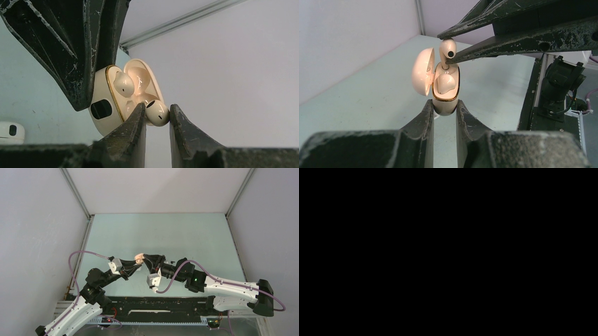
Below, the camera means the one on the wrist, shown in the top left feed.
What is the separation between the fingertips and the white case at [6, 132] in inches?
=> 12.6
